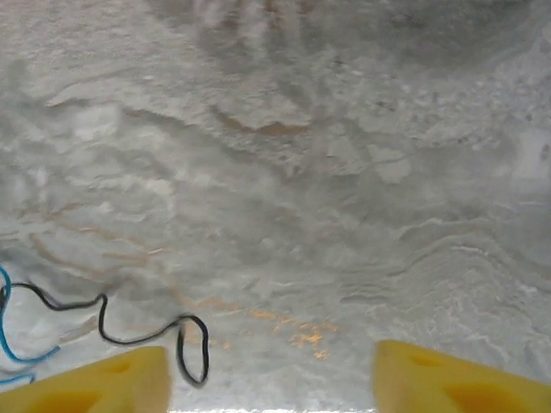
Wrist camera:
Q1. Tell me the distance from the viewpoint to the surface at (63, 123). Give it in m.
A1. 0.18 metres

Q2. I need the actual distance from the surface at (126, 162) to the surface at (100, 6), not the on-screen one. Give it in m.
A2. 0.07 metres

Q3. Need depth of the surface at (172, 331) from the camera. Give it in m.
A3. 0.17 metres

